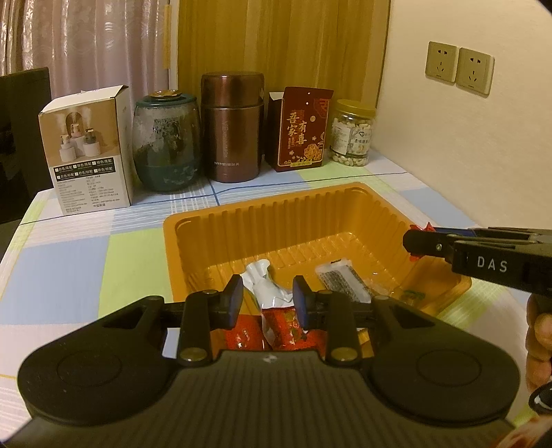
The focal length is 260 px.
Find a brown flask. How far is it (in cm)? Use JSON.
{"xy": [232, 127], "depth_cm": 40.8}
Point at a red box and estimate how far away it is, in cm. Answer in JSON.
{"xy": [302, 129], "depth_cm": 46.4}
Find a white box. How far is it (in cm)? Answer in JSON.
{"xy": [88, 151], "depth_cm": 30.1}
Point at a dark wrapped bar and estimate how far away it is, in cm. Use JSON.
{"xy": [341, 281], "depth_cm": 25.7}
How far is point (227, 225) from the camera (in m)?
0.287
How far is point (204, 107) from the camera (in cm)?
39.7
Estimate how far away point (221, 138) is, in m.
0.417
